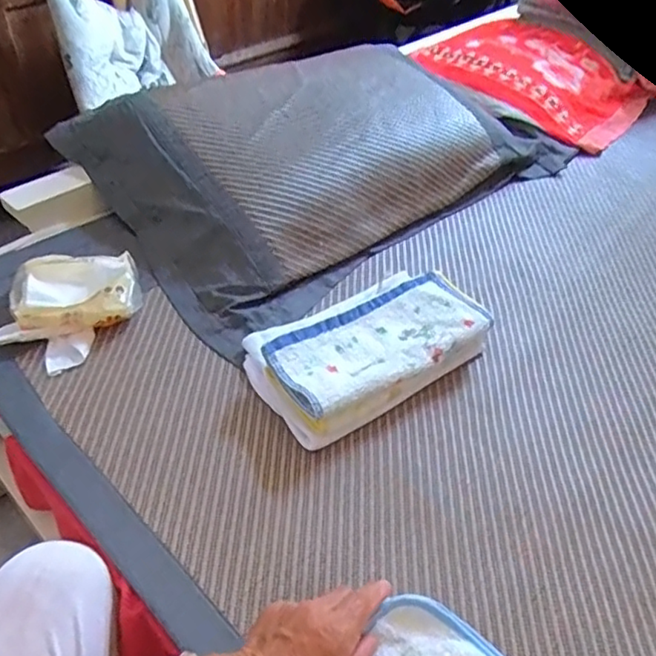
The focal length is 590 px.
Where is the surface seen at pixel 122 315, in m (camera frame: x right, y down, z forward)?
(-0.232, -0.015, 0.668)

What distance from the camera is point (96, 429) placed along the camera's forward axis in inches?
22.93

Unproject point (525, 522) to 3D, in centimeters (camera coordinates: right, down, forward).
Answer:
(18.3, 18.0, 55.2)

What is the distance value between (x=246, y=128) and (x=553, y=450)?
22.01 inches

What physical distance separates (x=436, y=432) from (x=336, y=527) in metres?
0.15

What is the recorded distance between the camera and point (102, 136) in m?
0.82

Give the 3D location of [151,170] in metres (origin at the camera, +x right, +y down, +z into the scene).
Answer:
(-0.239, -0.214, 0.805)

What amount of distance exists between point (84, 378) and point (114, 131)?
378 mm

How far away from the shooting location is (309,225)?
0.76 meters

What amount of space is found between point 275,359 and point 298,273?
180mm

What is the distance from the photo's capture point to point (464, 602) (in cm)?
49.3

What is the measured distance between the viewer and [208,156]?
0.78 metres

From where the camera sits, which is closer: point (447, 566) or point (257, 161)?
point (447, 566)

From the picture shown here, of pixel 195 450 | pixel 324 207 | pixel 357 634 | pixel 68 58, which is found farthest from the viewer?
pixel 68 58

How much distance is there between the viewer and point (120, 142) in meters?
0.82

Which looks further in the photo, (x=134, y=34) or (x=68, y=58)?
(x=134, y=34)

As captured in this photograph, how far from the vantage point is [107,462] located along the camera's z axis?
1.836ft

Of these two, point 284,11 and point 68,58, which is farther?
point 284,11

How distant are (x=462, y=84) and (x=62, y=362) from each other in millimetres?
876

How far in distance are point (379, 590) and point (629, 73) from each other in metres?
1.21

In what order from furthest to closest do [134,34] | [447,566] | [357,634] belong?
[134,34], [447,566], [357,634]

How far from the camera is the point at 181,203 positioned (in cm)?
76.8

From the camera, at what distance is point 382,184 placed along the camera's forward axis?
84.0 centimetres
